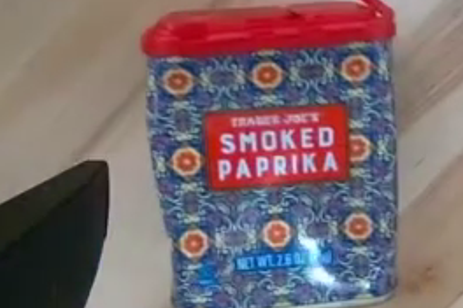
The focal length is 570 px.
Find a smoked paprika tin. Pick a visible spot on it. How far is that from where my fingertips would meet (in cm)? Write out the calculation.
Where the fingertips would meet: at (301, 183), depth ≈ 11.0 cm
Smoked paprika tin: at (269, 81), depth ≈ 14.5 cm
Ahead = object depth - fingertip depth = 14.5 - 11.0 = 3.5 cm
Right of the fingertips ≈ -0.5 cm
Down from the fingertips ≈ -2.0 cm
Total distance = √(ahead² + right² + down²) = √(3.5² + (-0.5)² + (-2.0)²) = 4.1 cm
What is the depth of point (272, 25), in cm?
14.0
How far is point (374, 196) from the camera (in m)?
0.154
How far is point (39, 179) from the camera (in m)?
0.190
